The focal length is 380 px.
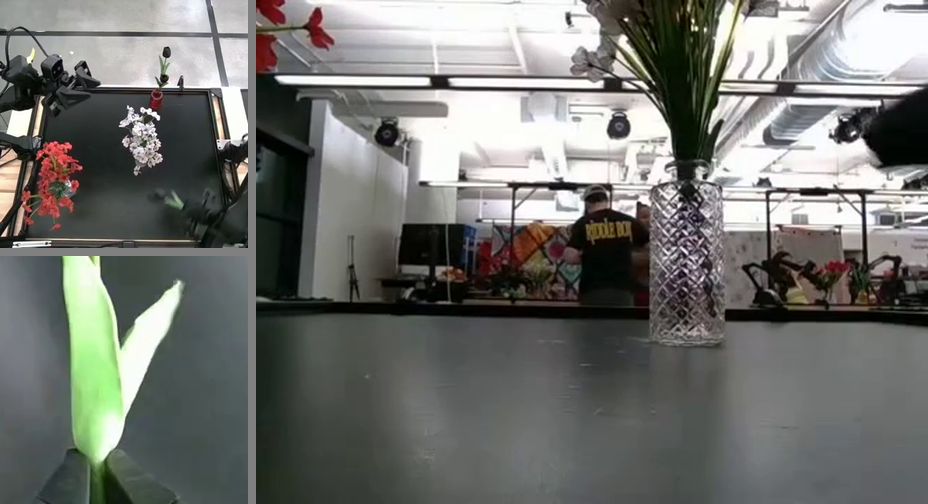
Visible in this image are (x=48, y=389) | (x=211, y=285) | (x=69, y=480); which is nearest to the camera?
(x=69, y=480)

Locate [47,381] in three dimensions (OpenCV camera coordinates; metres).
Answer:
(-0.048, 0.001, 0.230)

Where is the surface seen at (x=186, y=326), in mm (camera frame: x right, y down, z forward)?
(39, -34, 256)

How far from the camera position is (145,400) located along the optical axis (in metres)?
0.24

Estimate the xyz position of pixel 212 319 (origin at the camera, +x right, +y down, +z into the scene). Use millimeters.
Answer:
(56, -39, 261)

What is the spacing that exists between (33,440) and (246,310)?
6.42 inches

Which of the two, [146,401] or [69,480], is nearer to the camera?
[69,480]

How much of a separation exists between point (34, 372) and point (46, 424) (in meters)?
0.03

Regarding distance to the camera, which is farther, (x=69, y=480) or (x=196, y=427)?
(x=196, y=427)

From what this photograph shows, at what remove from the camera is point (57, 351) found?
234 mm

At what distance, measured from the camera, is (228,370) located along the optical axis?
259 millimetres

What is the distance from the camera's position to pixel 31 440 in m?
0.22

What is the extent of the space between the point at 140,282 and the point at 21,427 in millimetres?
120

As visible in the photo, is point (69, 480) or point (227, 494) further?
point (227, 494)

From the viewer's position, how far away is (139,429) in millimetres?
241

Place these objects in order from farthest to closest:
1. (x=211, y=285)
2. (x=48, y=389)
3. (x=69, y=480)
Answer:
(x=211, y=285), (x=48, y=389), (x=69, y=480)

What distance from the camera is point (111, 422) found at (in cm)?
10.1

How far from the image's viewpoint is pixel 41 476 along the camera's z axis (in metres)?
0.22

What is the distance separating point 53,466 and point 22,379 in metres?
0.06

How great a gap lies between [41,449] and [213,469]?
11.0 cm

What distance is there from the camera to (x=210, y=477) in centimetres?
24.7

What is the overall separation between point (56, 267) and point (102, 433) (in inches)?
6.55

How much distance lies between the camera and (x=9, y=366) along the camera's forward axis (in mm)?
225
